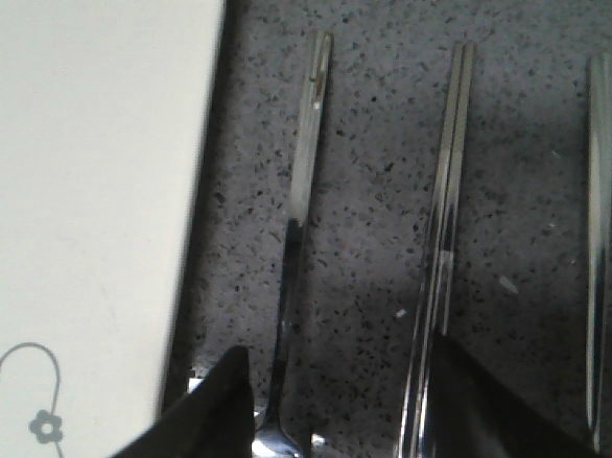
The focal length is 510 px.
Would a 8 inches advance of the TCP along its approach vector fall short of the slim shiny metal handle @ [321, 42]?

no

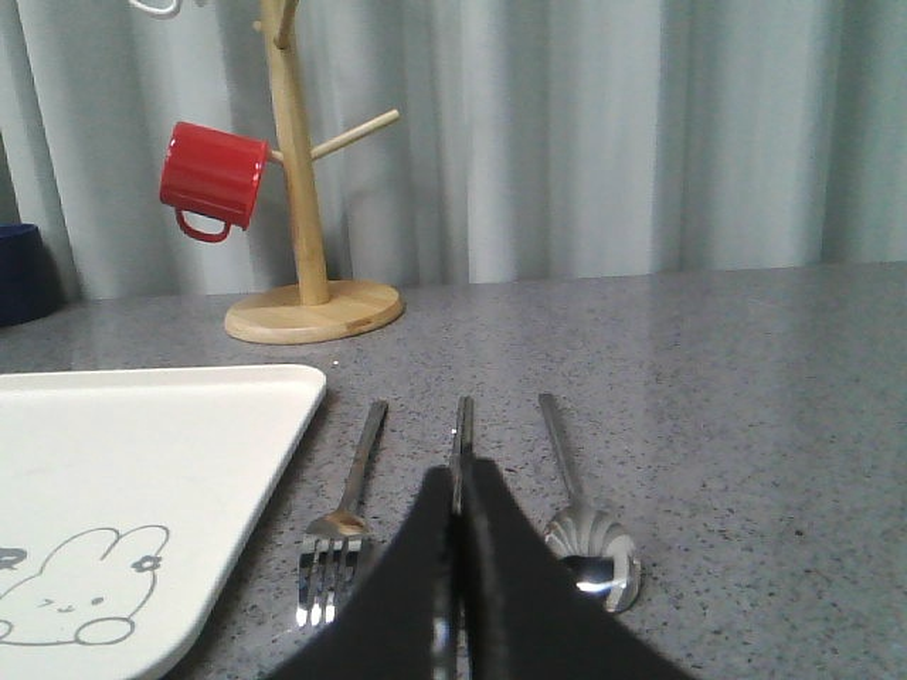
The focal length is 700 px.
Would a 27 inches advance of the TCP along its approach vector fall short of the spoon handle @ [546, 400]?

no

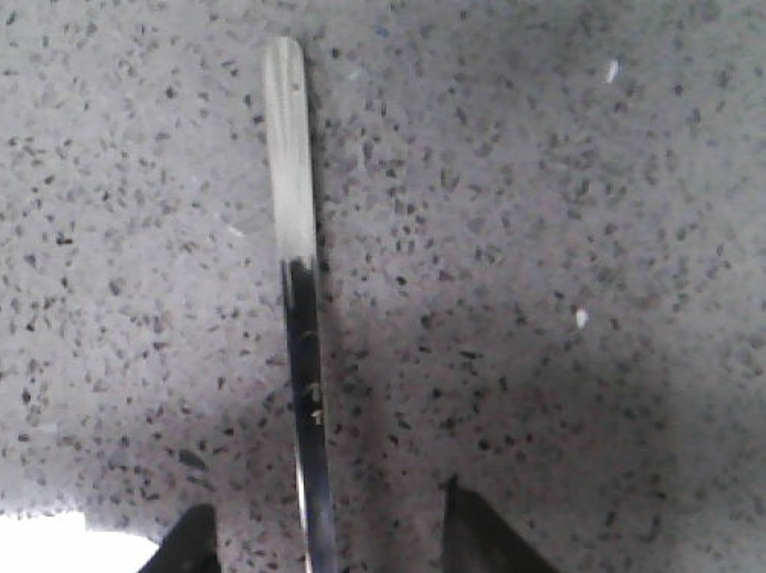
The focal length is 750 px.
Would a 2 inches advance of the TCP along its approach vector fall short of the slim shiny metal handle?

yes

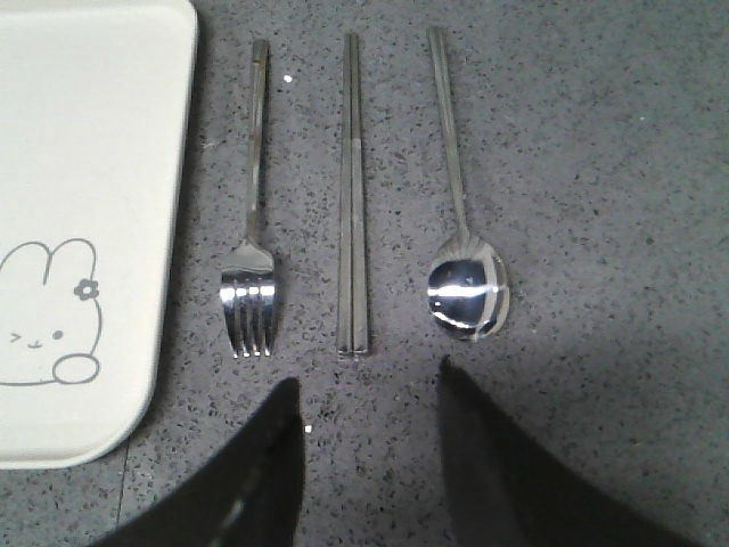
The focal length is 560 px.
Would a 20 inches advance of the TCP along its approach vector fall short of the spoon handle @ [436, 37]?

no

